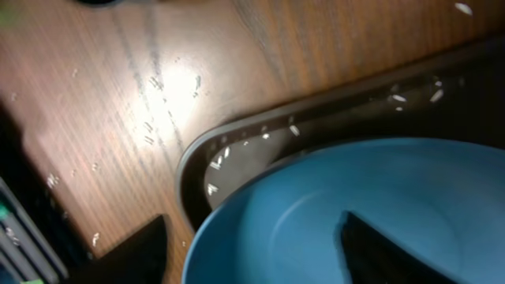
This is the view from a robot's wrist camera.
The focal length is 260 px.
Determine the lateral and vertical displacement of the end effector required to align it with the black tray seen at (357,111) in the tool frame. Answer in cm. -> 5.8 centimetres to the right, 2.8 centimetres up.
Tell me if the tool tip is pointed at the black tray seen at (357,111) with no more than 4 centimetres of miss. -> No.
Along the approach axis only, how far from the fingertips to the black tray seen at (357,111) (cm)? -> 6.1 centimetres.
